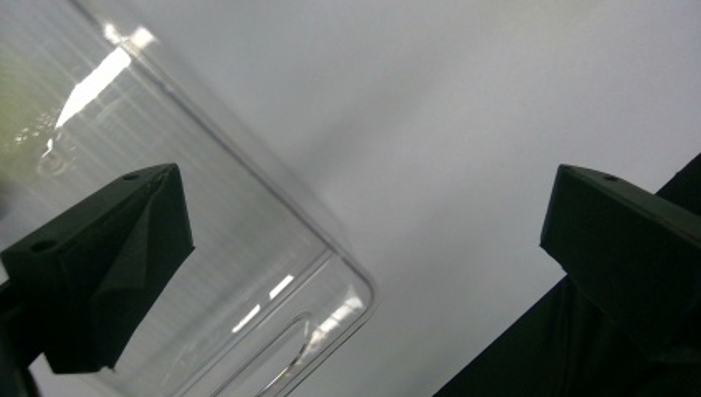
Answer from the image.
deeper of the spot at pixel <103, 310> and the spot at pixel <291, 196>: The spot at pixel <291, 196>.
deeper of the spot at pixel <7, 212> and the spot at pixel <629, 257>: The spot at pixel <7, 212>.
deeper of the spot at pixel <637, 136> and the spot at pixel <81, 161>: The spot at pixel <637, 136>.
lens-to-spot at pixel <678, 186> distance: 238 mm.
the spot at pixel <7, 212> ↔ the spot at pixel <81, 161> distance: 42 mm.
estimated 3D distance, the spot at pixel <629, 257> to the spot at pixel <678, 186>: 237 mm.
